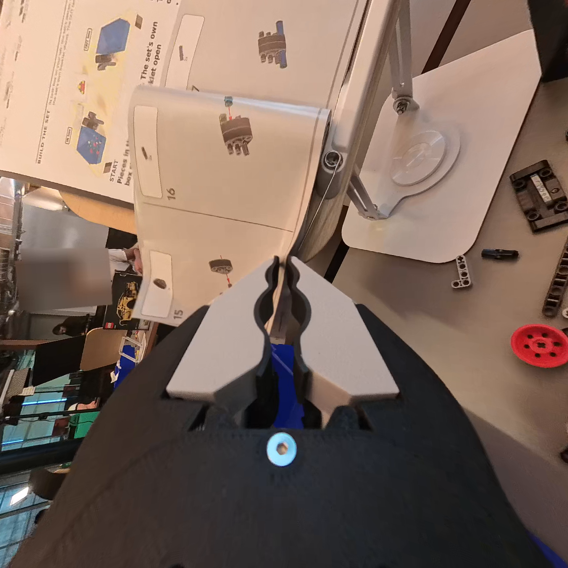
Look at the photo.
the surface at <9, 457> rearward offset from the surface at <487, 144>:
30.4 centimetres
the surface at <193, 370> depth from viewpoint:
6.9 centimetres
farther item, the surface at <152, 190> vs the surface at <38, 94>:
the surface at <38, 94>
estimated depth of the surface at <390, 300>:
28.6 centimetres
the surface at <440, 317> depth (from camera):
24.2 centimetres
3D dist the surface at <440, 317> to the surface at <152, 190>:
27.7 centimetres
